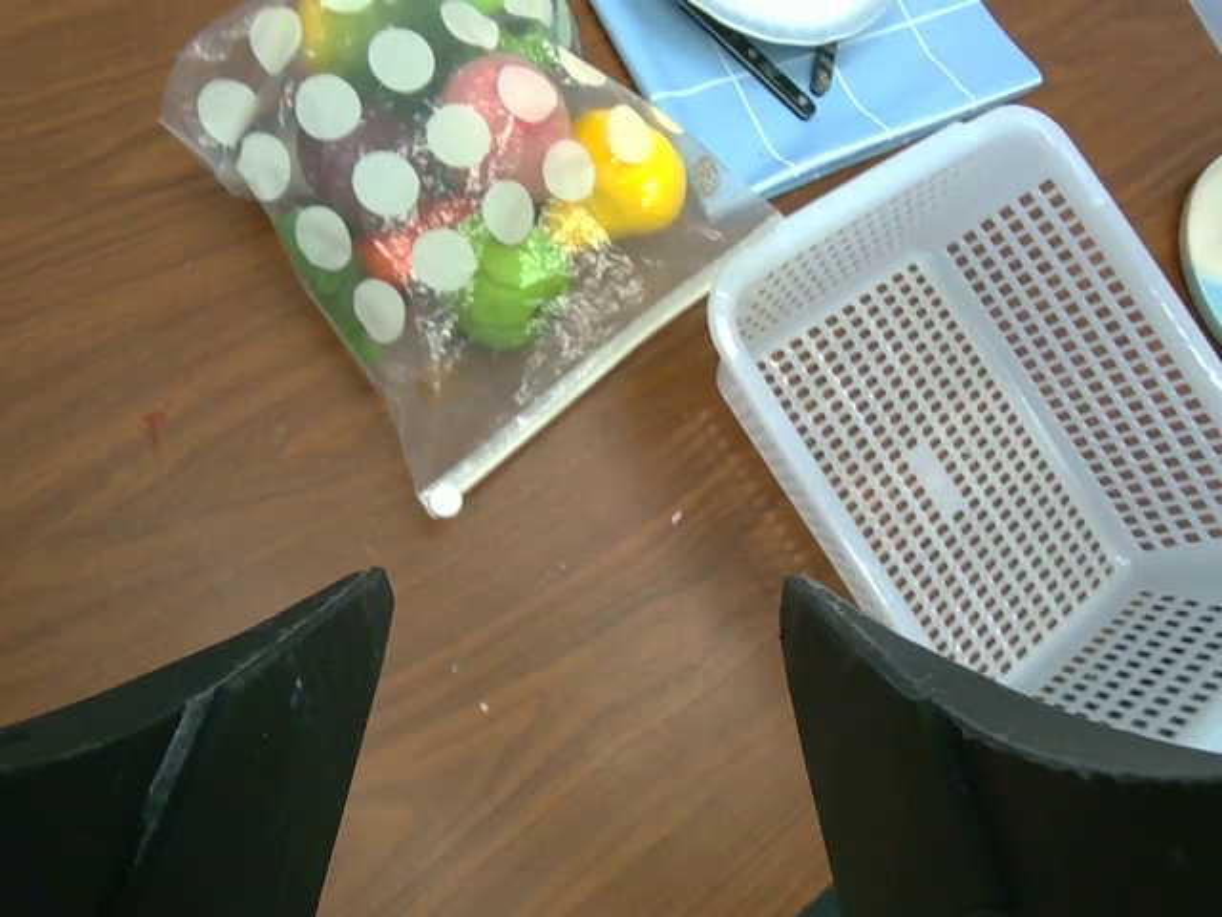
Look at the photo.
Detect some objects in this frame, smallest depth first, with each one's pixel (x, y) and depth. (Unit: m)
polka dot plastic bag: [485, 220]; 0.354 m
red plastic fruit: [524, 111]; 0.357 m
green plastic pepper: [512, 291]; 0.370 m
yellow plastic fruit: [640, 188]; 0.400 m
white plastic basket: [961, 365]; 0.507 m
black knife: [825, 56]; 0.519 m
blue placemat: [925, 65]; 0.549 m

